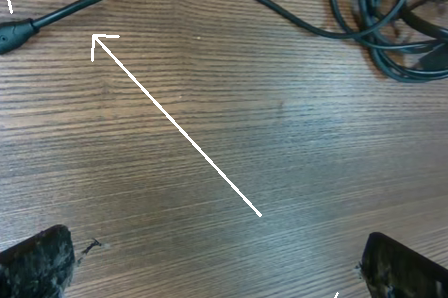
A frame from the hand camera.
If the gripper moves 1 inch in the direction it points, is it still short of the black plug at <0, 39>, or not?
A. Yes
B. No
A.
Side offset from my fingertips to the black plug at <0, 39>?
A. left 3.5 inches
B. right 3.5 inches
A.
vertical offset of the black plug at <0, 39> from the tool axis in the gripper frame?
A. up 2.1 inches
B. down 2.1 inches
A.
